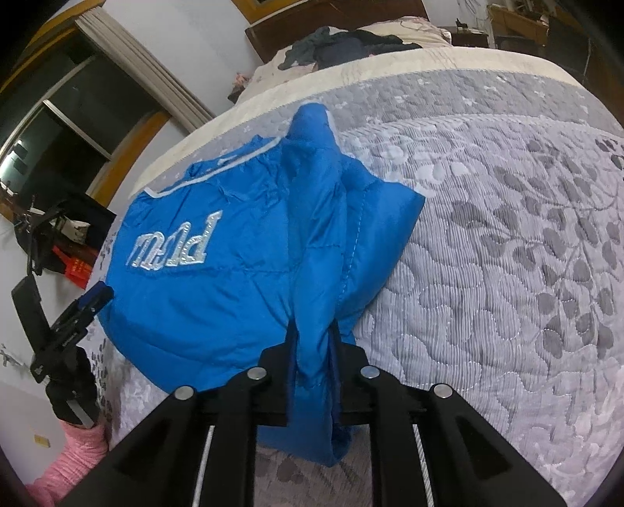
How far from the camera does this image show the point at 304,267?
0.413ft

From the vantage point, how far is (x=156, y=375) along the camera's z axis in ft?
0.51

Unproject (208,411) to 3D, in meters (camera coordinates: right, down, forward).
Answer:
(-0.033, 0.047, 0.061)

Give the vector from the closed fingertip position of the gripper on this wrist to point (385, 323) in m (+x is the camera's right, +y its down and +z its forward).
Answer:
(0.044, -0.001, 0.013)

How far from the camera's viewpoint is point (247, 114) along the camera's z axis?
0.43m

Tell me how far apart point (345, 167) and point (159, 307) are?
0.19m

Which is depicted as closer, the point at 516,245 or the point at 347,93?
the point at 516,245

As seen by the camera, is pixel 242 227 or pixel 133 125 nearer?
pixel 242 227

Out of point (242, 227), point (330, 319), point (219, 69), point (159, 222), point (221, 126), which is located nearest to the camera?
point (330, 319)

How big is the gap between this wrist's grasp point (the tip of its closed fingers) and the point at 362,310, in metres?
0.03

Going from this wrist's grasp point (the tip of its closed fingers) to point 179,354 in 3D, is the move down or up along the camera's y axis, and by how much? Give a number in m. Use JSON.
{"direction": "down", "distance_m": 0.028}

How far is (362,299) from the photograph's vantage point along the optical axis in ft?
0.43

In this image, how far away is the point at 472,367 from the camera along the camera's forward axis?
10.5cm

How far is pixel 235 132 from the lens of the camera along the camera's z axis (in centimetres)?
39.7

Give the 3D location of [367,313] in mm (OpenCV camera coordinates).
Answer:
(36, 31, 151)

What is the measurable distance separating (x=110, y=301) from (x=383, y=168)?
1.171ft

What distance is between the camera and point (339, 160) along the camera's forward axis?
15.0 cm

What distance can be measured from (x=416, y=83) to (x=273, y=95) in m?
0.33

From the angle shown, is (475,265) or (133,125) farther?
(133,125)

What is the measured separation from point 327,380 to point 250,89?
218.3cm

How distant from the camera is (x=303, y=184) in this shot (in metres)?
0.15

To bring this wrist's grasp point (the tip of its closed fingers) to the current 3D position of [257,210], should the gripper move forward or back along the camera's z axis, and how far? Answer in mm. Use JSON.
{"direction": "forward", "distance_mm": 42}

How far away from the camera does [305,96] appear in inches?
13.45

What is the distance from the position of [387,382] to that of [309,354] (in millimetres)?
43

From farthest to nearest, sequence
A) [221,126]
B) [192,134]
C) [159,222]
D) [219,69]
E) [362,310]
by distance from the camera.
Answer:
1. [219,69]
2. [192,134]
3. [221,126]
4. [159,222]
5. [362,310]

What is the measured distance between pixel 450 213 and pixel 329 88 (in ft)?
1.06

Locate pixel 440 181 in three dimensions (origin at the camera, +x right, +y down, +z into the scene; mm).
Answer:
(102, -67, 162)
